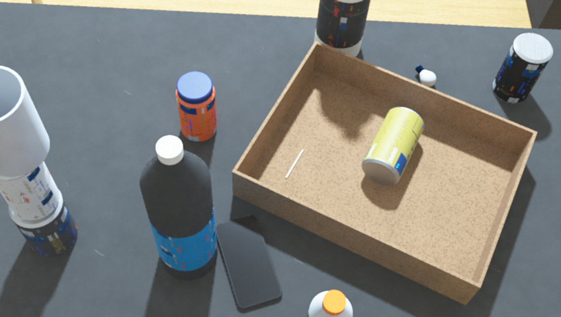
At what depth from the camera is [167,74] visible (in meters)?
1.21

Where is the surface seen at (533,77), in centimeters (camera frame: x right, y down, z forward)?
(43.2, -13.8, 114.0)

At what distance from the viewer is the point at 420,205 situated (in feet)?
3.57

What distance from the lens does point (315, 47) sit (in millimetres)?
1168

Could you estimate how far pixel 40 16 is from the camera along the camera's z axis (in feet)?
4.15

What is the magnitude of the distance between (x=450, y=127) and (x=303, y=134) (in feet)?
0.85

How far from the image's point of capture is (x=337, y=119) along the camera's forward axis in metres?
1.17

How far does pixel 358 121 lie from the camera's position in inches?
46.03

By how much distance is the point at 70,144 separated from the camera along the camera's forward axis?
112.3cm

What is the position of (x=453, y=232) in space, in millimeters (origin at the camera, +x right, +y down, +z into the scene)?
(276, 119, 1066)

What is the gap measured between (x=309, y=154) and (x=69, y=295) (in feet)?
1.45

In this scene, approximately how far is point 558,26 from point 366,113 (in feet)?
4.24

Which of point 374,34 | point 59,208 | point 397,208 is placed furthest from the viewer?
point 374,34

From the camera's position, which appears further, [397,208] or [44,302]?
[397,208]

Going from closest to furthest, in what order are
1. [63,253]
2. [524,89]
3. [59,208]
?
1. [59,208]
2. [63,253]
3. [524,89]

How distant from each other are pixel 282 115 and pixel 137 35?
0.33m

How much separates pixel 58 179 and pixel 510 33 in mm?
879

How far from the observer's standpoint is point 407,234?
41.77 inches

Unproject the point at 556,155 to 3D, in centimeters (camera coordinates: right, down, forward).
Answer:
(47.6, -0.5, 115.4)

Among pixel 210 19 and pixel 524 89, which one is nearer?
pixel 524 89

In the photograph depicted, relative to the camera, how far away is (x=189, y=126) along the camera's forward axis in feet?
3.59

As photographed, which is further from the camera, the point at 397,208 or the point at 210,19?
the point at 210,19

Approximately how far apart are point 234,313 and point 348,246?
0.665 ft
